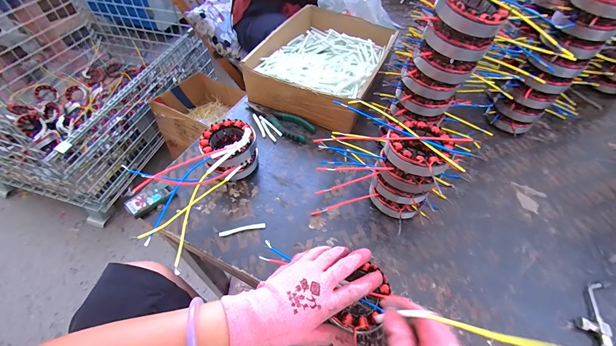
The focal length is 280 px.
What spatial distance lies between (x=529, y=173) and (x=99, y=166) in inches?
44.62

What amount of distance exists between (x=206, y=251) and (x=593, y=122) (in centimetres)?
83.5

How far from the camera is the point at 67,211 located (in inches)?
40.75

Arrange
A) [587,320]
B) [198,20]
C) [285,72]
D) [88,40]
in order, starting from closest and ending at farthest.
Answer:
[587,320], [285,72], [198,20], [88,40]

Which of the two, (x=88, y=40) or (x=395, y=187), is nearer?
(x=395, y=187)

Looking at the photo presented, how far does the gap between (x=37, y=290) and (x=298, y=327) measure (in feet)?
3.40

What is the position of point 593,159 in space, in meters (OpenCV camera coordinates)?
(0.559, -0.027, 0.539)

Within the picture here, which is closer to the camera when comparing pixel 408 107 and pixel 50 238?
pixel 408 107

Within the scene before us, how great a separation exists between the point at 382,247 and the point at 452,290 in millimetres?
105

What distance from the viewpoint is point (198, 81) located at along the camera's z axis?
3.511 feet

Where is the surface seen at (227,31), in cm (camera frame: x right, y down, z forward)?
(-29.6, -52.4, 102.0)

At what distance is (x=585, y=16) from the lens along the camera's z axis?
0.41m

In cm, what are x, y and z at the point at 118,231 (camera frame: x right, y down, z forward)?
(-68.9, 21.2, 100.4)

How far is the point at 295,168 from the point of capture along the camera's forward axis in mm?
489

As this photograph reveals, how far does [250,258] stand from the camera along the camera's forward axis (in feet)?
1.26

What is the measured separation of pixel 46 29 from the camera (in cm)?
120.4

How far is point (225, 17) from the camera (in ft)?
3.37

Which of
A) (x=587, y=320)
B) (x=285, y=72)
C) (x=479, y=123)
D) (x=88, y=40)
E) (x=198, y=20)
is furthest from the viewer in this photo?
(x=88, y=40)

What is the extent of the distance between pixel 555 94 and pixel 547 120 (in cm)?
13.2

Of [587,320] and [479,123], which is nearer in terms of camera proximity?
[587,320]

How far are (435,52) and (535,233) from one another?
324 millimetres

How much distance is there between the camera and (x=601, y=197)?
478 millimetres

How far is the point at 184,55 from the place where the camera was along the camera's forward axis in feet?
3.67
